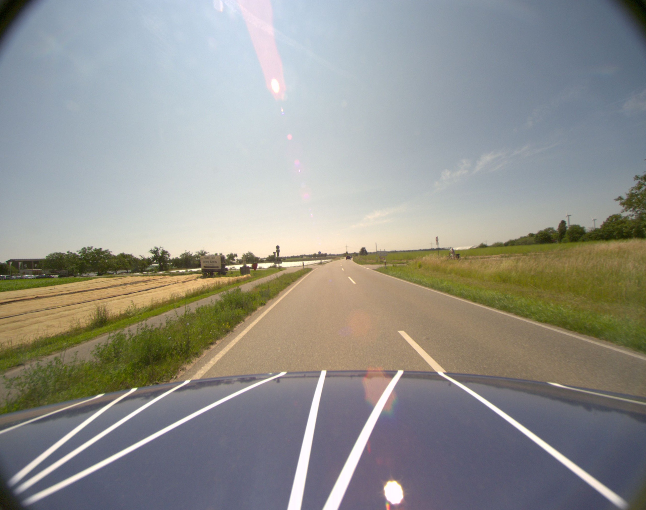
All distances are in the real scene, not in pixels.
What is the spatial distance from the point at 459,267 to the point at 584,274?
20.9ft

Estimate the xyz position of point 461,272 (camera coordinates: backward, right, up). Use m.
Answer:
(-14.48, 8.76, -0.93)

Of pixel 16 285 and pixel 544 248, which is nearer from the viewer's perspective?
pixel 544 248

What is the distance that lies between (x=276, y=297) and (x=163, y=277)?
39.5 m

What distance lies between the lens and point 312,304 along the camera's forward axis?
25.7 feet

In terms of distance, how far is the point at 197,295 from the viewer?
1389 centimetres

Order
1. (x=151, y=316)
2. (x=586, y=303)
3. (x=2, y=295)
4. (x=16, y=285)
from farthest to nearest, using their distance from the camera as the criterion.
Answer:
1. (x=16, y=285)
2. (x=2, y=295)
3. (x=151, y=316)
4. (x=586, y=303)

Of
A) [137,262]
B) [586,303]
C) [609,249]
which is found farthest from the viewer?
[137,262]

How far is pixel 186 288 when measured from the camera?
73.5ft

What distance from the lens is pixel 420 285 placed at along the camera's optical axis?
11639mm

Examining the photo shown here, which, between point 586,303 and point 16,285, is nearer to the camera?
point 586,303

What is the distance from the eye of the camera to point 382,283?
13118 millimetres

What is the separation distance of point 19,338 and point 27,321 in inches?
202

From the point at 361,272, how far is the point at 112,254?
266 ft

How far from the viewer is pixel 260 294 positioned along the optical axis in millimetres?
10091

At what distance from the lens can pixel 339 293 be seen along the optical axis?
32.2ft

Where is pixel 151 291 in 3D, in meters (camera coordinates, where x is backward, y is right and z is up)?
(-21.40, -16.31, -3.18)

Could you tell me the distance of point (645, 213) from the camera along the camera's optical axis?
19.0m

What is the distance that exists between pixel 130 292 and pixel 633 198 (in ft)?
150

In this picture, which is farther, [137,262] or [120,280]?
[137,262]

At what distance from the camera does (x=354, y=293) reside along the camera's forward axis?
32.0ft

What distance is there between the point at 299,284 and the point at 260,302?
17.5ft

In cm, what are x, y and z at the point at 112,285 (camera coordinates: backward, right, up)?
(-3215, -3008, -390)
